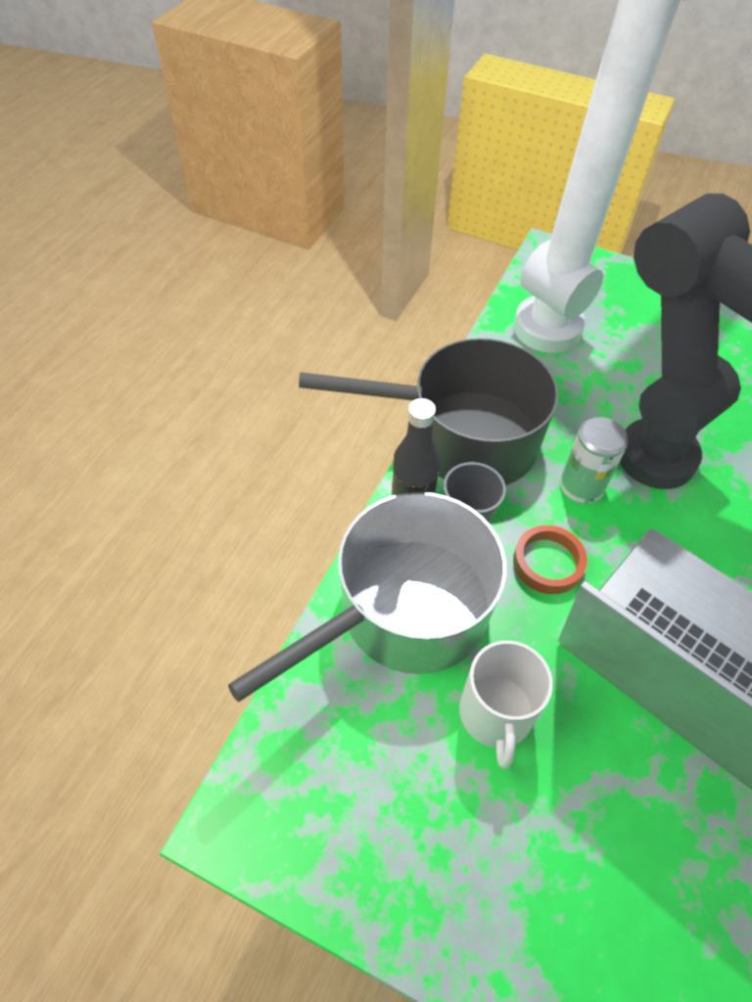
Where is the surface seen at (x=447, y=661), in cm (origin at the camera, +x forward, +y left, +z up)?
(88.3, -8.8, -19.7)

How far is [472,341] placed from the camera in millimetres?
1083

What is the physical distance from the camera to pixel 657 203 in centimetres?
266.2

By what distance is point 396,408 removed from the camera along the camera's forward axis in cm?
206.1

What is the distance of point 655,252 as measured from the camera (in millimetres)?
855

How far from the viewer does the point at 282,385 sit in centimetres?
210.5

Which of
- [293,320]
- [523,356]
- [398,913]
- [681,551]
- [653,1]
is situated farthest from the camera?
[293,320]

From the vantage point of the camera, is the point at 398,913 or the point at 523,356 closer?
the point at 398,913

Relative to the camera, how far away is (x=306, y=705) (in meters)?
0.876

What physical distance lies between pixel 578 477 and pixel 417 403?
296mm

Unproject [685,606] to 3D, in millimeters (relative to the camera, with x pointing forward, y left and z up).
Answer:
(948, -407, -138)

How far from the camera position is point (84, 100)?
300.7cm

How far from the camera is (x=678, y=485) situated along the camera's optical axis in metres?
1.064

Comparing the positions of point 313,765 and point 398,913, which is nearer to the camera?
point 398,913

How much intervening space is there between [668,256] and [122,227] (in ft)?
7.154

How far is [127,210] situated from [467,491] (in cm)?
211.8

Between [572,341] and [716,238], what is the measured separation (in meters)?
0.401

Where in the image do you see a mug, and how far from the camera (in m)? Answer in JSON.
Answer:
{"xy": [506, 692], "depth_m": 0.886}
